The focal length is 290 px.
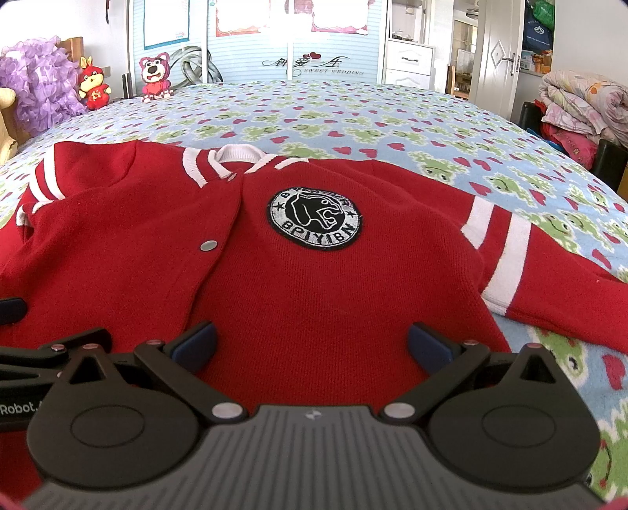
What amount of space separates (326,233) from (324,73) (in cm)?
217.8

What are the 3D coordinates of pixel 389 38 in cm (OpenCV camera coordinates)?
(54.3, -162.1, 169.1)

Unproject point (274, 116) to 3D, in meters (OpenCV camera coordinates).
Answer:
(-0.089, -0.293, 0.562)

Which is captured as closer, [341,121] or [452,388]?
[452,388]

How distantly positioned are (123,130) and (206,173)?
0.55 m

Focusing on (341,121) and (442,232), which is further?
(341,121)

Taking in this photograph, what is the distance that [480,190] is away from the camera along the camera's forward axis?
1.001ft

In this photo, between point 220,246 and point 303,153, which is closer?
point 220,246

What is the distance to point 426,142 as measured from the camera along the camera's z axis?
44.5 cm

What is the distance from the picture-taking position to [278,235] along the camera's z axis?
182 millimetres

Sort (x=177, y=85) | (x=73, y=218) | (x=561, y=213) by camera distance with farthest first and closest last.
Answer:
(x=177, y=85) → (x=561, y=213) → (x=73, y=218)

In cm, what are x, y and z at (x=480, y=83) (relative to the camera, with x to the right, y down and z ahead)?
(162.2, -171.2, 220.1)

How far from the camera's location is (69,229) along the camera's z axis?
0.17m

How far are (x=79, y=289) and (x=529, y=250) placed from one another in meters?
0.33

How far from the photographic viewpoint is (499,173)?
1.187 ft

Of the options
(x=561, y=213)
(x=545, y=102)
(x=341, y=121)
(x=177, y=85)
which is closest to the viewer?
(x=561, y=213)

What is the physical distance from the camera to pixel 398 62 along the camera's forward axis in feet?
5.89

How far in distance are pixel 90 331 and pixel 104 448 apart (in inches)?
3.82

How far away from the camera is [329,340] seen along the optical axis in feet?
0.45

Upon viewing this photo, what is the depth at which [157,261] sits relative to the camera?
0.17 meters

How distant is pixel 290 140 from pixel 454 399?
41.3 cm

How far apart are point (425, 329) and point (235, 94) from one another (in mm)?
987

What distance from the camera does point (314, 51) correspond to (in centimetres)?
177.9
